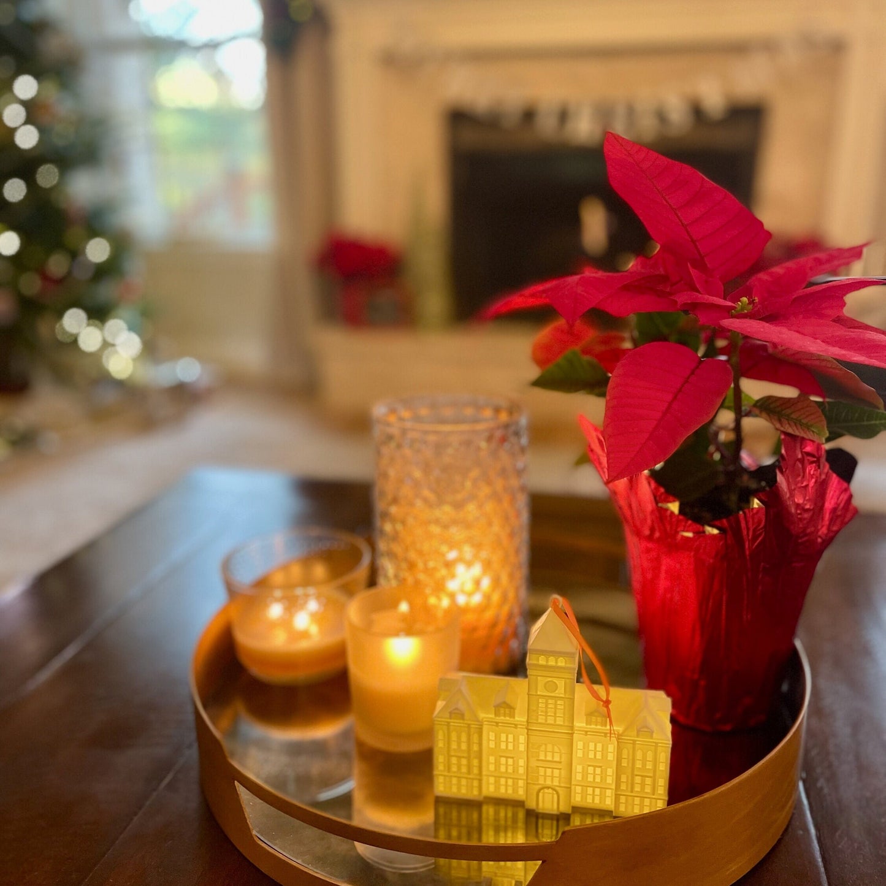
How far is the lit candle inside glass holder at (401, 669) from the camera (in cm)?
58.9
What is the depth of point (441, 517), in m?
0.671
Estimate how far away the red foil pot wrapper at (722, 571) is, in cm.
54.6
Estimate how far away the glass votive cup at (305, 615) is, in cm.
69.2
